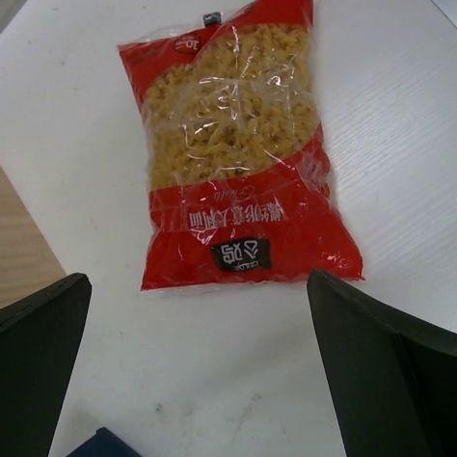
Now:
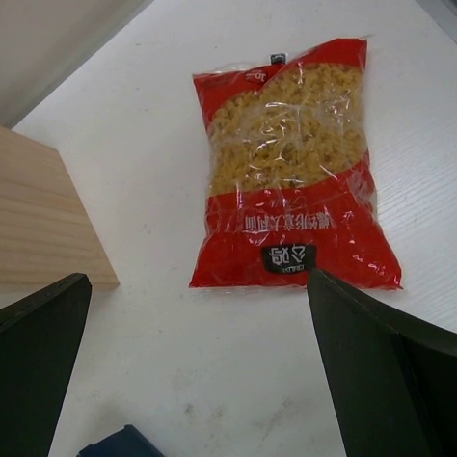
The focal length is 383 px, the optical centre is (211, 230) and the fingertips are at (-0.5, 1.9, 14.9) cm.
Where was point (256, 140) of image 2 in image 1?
[193, 124]
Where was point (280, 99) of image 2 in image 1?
[215, 73]
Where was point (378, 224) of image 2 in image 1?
[335, 208]
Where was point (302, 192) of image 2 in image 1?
[249, 181]
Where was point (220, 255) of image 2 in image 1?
[167, 255]
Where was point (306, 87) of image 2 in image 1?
[243, 55]
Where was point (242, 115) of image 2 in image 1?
[174, 94]
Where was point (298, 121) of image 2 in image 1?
[237, 99]
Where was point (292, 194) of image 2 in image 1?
[239, 184]
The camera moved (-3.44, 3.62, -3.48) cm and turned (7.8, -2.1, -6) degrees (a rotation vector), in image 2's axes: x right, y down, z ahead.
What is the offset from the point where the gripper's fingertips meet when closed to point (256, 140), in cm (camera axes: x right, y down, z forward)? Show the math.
In image 1: (193, 124)
Lens distortion: small
Corrected for the turn = (193, 124) rotated by (-7.8, 2.1, 6) degrees = (216, 178)
Shift in x = 216 - 256 = -40 px
Pixels from centre = 216 - 211 = 5 px
Depth = (focal length * move right - pixels from centre * move ahead) / shift = (383 * (-3.44) - 5 * (-3.48)) / (-40) = (-1317.52 - (-17.4)) / (-40) = -1300.12 / (-40) = 32.5 cm
Right of the camera = (x - centre x) * depth / focal length = (256 - 211) * 32.5 / 383 = 3.8 cm
Down from the camera = (y - centre y) * depth / focal length = (140 - 230) * 32.5 / 383 = -7.6 cm
From the fingertips = (right, down, depth) - fingertips = (3.8, -7.6, 32.5) - (-0.5, 1.9, 14.9) = (4.3, -9.5, 17.6) cm
Between the fingers? no
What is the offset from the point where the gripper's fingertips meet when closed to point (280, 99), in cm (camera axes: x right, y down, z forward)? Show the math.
In image 1: (215, 73)
Lens distortion: small
Corrected for the turn = (215, 73) rotated by (-7.8, 2.1, 6) degrees = (242, 133)
Shift in x = 242 - 280 = -38 px
Pixels from centre = 242 - 211 = 31 px
Depth = (focal length * move right - pixels from centre * move ahead) / shift = (383 * (-3.44) - 31 * (-3.48)) / (-38) = (-1317.52 - (-107.88)) / (-38) = -1209.64 / (-38) = 31.8 cm
Right of the camera = (x - centre x) * depth / focal length = (280 - 211) * 31.8 / 383 = 5.7 cm
Down from the camera = (y - centre y) * depth / focal length = (99 - 230) * 31.8 / 383 = -10.9 cm
From the fingertips = (right, down, depth) - fingertips = (5.7, -10.9, 31.8) - (-0.5, 1.9, 14.9) = (6.2, -12.8, 16.9) cm
Between the fingers? no
